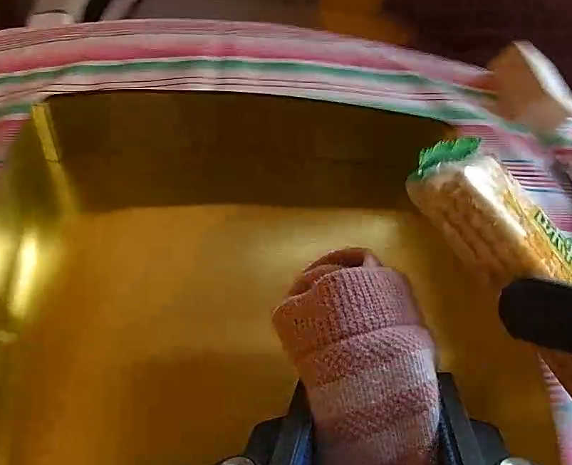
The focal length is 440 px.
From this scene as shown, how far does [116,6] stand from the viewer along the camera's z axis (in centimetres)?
78.1

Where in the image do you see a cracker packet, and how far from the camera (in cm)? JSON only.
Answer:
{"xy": [498, 226], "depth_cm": 11.8}

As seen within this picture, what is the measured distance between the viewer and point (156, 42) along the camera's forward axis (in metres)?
0.363

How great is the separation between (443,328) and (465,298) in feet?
0.088

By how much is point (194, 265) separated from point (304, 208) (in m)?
0.079

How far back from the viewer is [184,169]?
28.0 centimetres

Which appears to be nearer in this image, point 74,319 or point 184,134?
point 74,319

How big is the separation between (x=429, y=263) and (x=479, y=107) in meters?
0.201

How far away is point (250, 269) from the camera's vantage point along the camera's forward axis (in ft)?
0.813

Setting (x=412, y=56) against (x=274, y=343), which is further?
(x=412, y=56)

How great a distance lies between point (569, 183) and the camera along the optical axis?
33.8 centimetres

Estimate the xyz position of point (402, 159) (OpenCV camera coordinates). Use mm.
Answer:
(80, -52, 298)

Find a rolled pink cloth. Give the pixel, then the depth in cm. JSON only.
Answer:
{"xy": [367, 398], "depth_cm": 9.3}

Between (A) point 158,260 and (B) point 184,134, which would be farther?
(B) point 184,134

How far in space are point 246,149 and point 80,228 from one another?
118mm

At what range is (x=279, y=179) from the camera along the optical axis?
0.943ft

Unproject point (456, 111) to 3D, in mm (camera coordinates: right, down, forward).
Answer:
(149, -112, 362)

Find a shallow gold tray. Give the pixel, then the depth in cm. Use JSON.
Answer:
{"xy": [114, 311], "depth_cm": 22.1}

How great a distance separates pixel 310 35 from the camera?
402 mm

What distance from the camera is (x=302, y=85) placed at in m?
0.353
